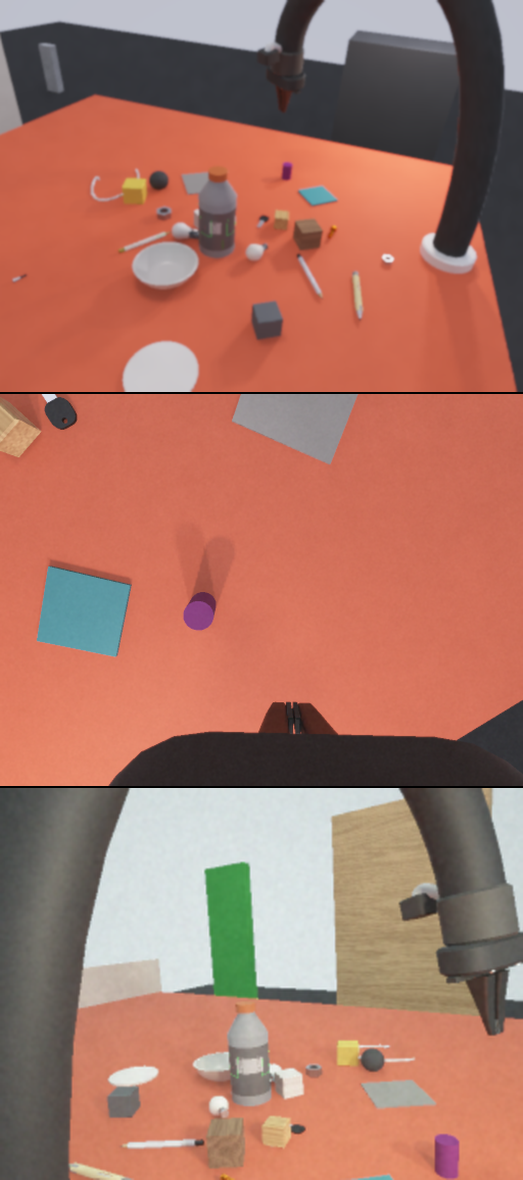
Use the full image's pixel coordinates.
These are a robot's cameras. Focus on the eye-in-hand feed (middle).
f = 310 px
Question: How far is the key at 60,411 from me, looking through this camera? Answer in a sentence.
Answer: The z-distance from the camera to the key at 60,411 is 22.3 cm.

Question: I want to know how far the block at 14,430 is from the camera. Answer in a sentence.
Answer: Seen from the camera, the block at 14,430 lies at a depth of 20.5 cm.

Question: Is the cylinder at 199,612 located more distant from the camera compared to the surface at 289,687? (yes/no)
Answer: no

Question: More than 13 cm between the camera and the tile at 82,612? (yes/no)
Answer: yes

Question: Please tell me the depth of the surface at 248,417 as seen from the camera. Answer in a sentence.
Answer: Measured from the camera, the surface at 248,417 is 23.5 cm away.

